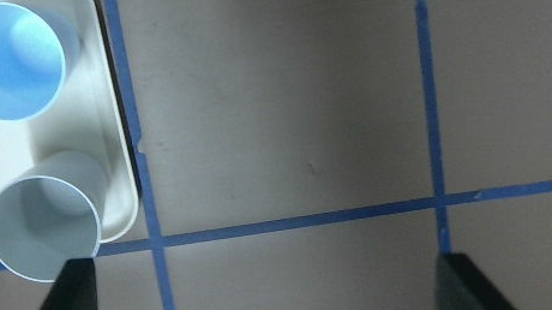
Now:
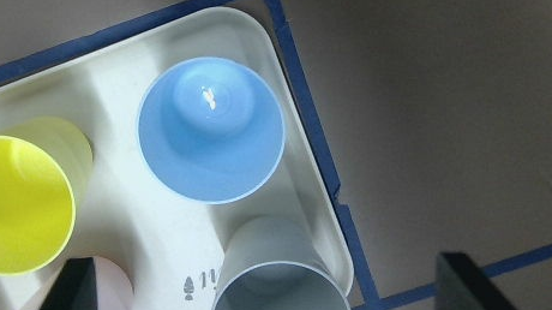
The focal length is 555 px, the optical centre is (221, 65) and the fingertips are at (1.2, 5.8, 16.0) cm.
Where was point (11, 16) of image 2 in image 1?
out of view
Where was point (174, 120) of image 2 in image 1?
[3, 55]
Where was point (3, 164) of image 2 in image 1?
out of view
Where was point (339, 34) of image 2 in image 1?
[156, 10]
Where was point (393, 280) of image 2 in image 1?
[175, 222]
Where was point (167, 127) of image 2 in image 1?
out of view
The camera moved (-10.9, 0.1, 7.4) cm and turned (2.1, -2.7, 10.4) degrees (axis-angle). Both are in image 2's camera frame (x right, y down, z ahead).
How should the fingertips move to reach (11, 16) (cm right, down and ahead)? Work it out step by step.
In image 1: out of view, so can't triangulate
Estimated depth ≈ 34.9 cm
Right of the camera = (x - centre x) * depth / focal length = (11 - 221) * 34.9 / 555 = -13.2 cm
Down from the camera = (y - centre y) * depth / focal length = (16 - 65) * 34.9 / 555 = -3.1 cm
From the fingertips = (right, down, depth) - fingertips = (-13.2, -3.1, 34.9) - (1.2, 5.8, 16.0) = (-14.4, -8.9, 18.9) cm
Would the fingertips close on that exact spot? no
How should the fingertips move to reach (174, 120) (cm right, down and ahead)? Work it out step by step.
In image 1: (3, 55)
Lens distortion: small
Corrected for the turn = (3, 55) rotated by (-2.1, 2.7, -10.4) degrees = (36, 112)
Disparity in x = 36 - 174 = -138 px
Pixels from centre = 36 - 221 = -185 px
Depth = (focal length * move right - pixels from centre * move ahead) / disparity = (555 * (-10.9) - (-185) * 7.4) / (-138) = (-6049.5 - (-1369)) / (-138) = -4680.5 / (-138) = 33.9 cm
Right of the camera = (x - centre x) * depth / focal length = (174 - 221) * 33.9 / 555 = -2.9 cm
Down from the camera = (y - centre y) * depth / focal length = (120 - 65) * 33.9 / 555 = 3.4 cm
From the fingertips = (right, down, depth) - fingertips = (-2.9, 3.4, 33.9) - (1.2, 5.8, 16.0) = (-4.1, -2.4, 17.9) cm
Would the fingertips close on that exact spot? no
